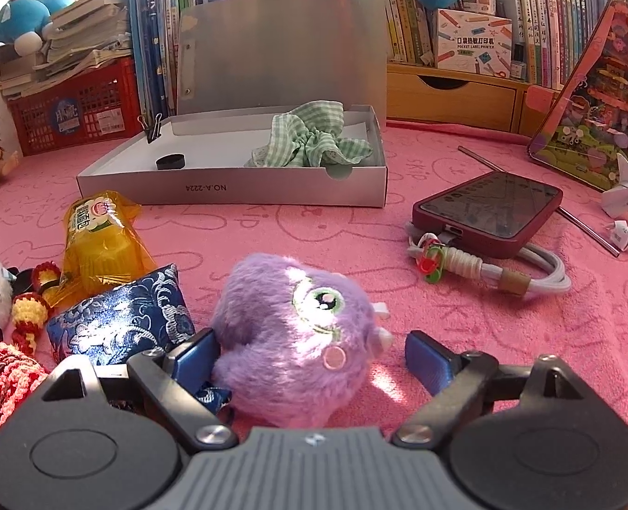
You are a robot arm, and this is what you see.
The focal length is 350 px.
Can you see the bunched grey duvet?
No
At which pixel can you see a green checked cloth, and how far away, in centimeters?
(315,138), 30 centimetres
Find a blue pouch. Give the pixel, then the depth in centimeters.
(125,314), 13 centimetres
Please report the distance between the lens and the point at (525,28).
Approximately 36 centimetres
